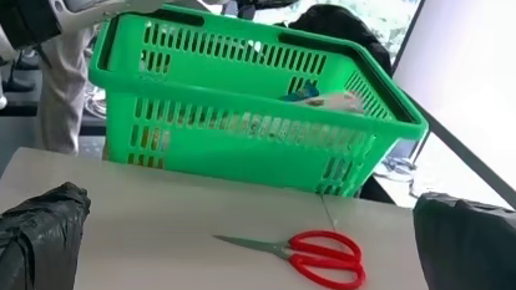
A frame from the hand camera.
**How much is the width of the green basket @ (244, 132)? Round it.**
36cm

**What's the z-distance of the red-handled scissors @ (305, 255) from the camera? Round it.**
49cm

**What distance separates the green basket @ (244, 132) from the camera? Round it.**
55cm

